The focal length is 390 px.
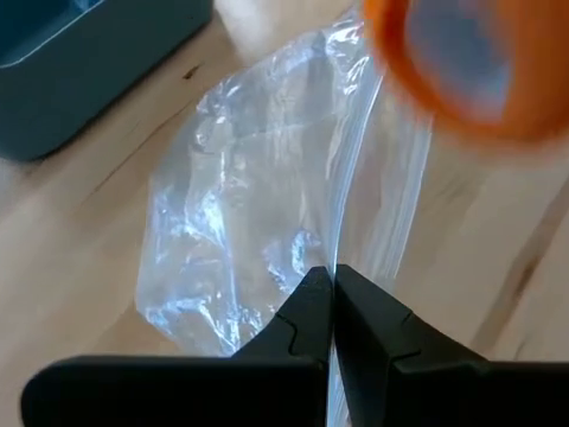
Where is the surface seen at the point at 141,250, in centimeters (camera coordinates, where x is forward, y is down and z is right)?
(25.1, 2.4, -9.3)

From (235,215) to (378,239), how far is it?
0.090 m

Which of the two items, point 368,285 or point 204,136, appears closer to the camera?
point 368,285

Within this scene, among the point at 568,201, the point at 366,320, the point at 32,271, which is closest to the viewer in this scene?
the point at 366,320

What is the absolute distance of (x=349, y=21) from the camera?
0.326m

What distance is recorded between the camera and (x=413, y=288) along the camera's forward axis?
20.8 cm

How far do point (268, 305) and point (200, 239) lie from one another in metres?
0.066

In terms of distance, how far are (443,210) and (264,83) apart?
16.6 cm

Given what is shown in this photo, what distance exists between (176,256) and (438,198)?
0.545ft

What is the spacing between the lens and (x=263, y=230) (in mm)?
232

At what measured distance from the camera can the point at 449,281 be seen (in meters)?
0.206

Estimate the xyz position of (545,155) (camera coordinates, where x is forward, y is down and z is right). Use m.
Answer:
(0.233, -0.036, 0.162)

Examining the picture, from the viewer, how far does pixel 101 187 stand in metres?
0.285

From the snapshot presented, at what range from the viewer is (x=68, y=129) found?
0.994ft

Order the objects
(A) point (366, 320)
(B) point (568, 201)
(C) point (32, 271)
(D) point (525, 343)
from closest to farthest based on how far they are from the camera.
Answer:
1. (A) point (366, 320)
2. (D) point (525, 343)
3. (B) point (568, 201)
4. (C) point (32, 271)

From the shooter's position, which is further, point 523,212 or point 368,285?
point 523,212

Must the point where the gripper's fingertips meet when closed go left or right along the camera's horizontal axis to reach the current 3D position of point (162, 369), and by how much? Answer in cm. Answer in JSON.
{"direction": "left", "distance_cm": 2.3}

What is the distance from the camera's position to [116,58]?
0.984 ft

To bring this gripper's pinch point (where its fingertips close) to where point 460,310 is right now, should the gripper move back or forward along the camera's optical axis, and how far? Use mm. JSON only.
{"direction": "forward", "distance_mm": 88}

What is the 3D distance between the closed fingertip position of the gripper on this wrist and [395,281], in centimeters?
11.5

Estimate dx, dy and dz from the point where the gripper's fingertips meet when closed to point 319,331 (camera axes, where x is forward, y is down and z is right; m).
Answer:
(-0.043, 0.000, -0.006)

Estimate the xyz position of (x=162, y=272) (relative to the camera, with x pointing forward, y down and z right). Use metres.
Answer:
(0.239, 0.036, -0.075)

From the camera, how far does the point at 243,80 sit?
31.2 centimetres

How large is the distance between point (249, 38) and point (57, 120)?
0.565ft

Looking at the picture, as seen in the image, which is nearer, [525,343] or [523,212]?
[525,343]

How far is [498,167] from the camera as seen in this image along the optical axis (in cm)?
23.5

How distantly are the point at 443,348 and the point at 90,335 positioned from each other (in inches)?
8.83
